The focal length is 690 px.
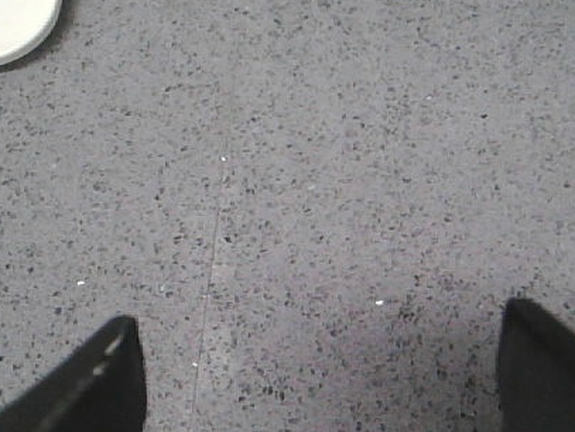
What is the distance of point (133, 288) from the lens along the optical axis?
0.299 meters

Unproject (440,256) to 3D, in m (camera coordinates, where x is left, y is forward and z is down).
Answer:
(-0.064, 0.290, 0.017)

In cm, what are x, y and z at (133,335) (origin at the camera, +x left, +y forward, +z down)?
(2.4, 11.2, 1.9)

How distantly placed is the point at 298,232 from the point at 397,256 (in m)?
0.044

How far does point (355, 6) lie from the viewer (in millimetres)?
343

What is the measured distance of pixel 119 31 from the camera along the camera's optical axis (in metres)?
0.351

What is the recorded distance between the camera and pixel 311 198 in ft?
1.004

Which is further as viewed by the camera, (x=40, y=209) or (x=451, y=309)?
(x=40, y=209)

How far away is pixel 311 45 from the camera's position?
0.336 meters

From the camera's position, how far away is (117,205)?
0.314 m

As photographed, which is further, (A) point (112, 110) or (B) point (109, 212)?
(A) point (112, 110)

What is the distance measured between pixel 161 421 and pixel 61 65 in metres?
0.180

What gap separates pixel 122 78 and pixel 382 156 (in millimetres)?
133

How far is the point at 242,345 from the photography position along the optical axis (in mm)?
285

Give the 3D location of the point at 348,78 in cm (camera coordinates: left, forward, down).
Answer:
(-2.9, 32.7, -6.6)

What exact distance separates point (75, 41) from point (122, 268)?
0.125 metres

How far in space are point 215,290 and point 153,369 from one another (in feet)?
0.128

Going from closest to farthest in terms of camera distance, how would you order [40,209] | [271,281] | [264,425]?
[264,425]
[271,281]
[40,209]

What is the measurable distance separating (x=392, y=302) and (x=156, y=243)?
0.343 feet

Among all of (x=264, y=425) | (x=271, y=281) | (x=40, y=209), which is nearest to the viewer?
(x=264, y=425)

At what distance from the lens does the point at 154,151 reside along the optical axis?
0.323m

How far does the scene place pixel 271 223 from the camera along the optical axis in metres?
0.303

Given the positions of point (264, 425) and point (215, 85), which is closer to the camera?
point (264, 425)
